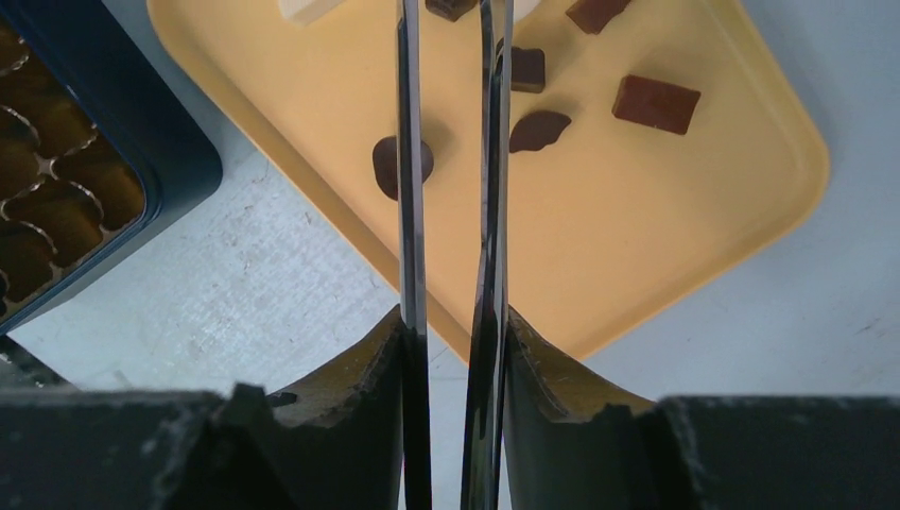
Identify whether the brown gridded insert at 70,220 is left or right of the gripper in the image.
Left
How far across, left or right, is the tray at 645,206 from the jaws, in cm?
10.6 centimetres to the right
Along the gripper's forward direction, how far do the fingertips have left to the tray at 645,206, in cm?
~9.8 centimetres
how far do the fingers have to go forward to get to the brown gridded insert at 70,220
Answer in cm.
~10.4 centimetres
